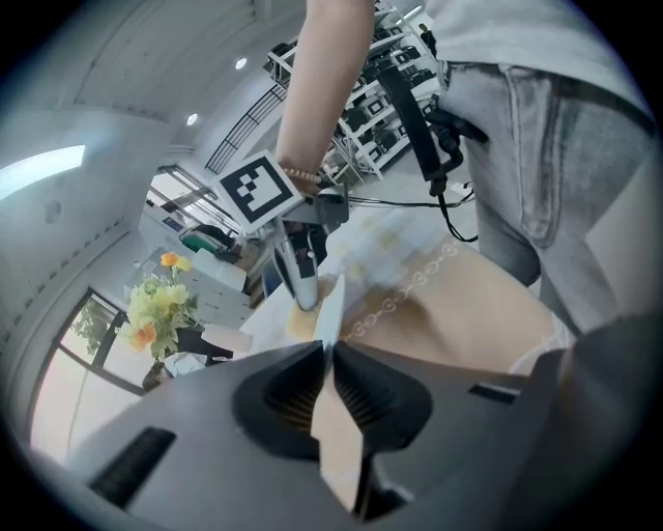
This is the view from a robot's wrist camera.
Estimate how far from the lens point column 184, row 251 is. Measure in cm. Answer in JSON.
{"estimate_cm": 212.0}
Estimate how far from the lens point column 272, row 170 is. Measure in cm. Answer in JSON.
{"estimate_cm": 13.5}
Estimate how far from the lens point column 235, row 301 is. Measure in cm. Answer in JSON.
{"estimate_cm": 231.1}
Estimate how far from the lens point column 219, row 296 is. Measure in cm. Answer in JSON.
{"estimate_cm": 211.6}
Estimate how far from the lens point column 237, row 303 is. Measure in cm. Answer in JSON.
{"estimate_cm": 231.5}
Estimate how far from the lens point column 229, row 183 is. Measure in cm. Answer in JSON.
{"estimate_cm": 11.9}
